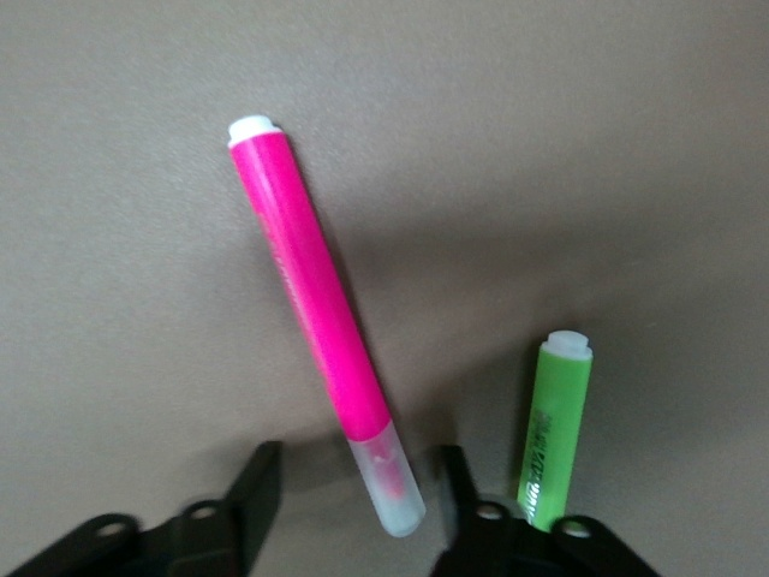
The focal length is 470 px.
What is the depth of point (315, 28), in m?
0.130
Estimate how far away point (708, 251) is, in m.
0.145
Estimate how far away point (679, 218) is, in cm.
14.3
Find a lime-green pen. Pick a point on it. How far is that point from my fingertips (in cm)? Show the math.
Where the fingertips would meet: at (359, 469), depth ≈ 16.4 cm
Lime-green pen: at (559, 440), depth ≈ 14.4 cm
Ahead = object depth − fingertip depth = 14.4 − 16.4 = -2.0 cm
Right of the fingertips ≈ 6.3 cm
Down from the fingertips ≈ -1.7 cm
Total distance = √(ahead² + right² + down²) = √((-2.0)² + 6.3² + (-1.7)²) = 6.8 cm
